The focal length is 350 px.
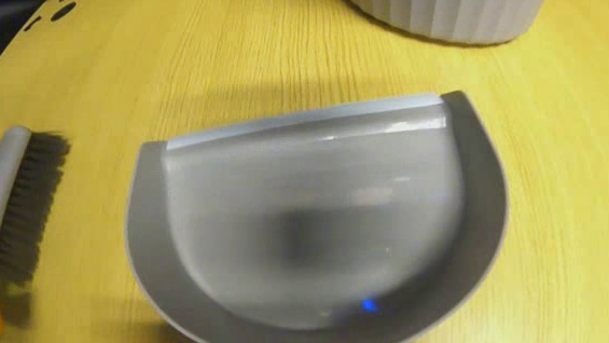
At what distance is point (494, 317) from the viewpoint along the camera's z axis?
0.167 meters

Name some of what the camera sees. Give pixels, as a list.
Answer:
- dustpan (317, 239)

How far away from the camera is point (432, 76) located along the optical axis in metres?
0.247

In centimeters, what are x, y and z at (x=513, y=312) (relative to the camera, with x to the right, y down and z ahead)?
(13.2, 9.2, 16.6)

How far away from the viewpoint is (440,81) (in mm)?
244

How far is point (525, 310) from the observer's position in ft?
0.541

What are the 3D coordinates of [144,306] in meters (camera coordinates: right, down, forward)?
(-0.104, 0.100, 0.192)

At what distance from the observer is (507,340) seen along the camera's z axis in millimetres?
159

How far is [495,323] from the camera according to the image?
165 millimetres

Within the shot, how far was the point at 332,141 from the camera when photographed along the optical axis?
21.3 cm

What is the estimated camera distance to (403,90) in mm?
245
